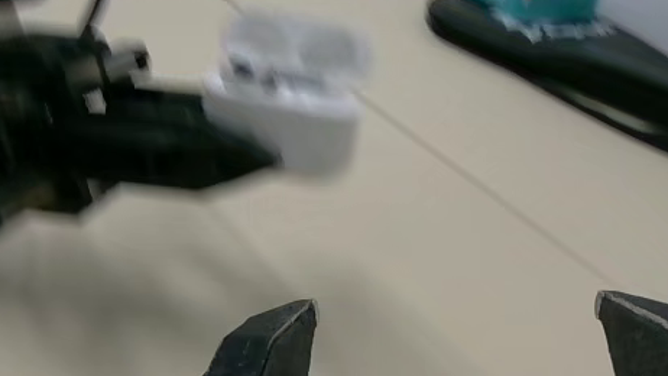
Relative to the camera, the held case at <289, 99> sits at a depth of 0.170 meters.
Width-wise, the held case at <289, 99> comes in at 0.050 meters.
